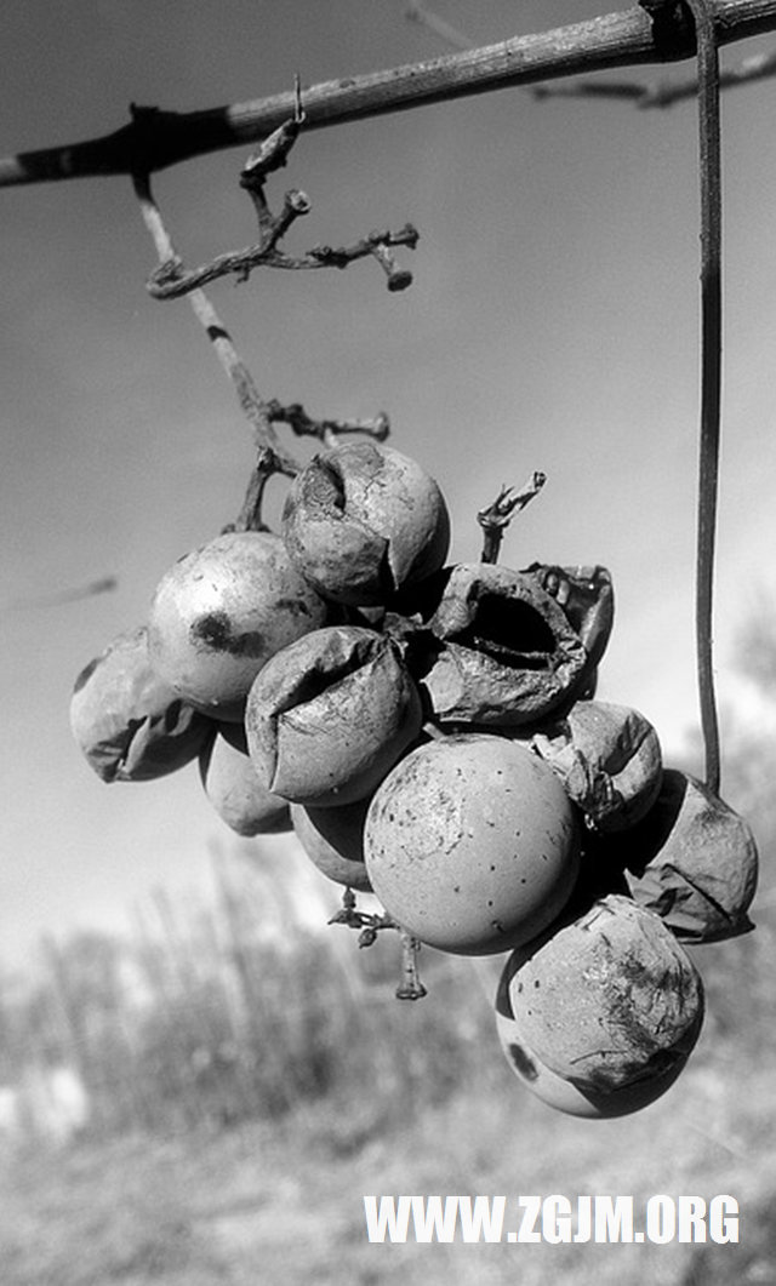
| the bare twig @ (221,341) max extent (millimetres) | 30 |
| the smooth round fruit @ (473,845) real width (millimetres) | 17 |
| line length the cluster of fruit @ (441,765) to the bare twig @ (221,341) (millimetres) | 44 |
